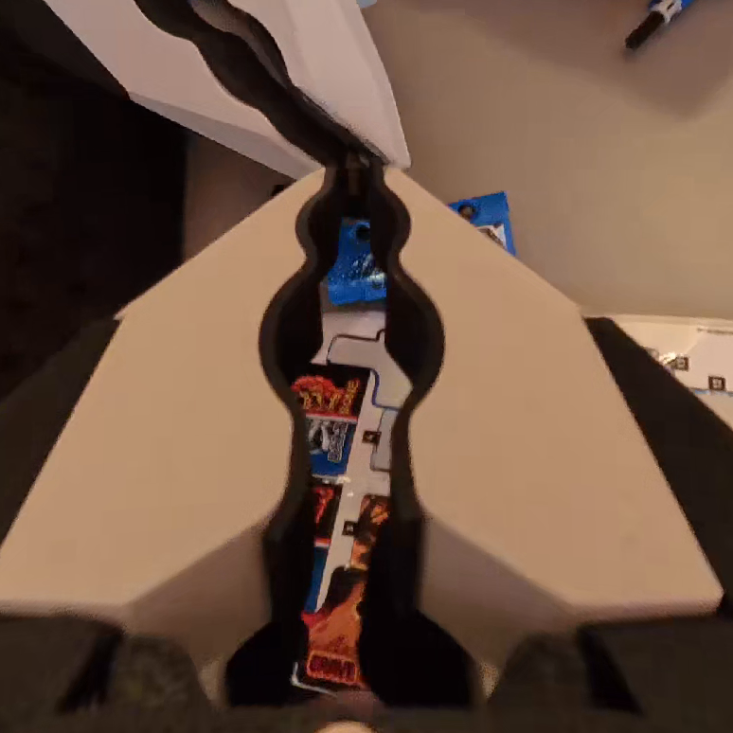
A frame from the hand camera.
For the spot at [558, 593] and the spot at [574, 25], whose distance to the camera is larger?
spot at [574, 25]
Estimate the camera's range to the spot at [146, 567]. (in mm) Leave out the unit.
69
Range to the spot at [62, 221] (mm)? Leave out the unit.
268
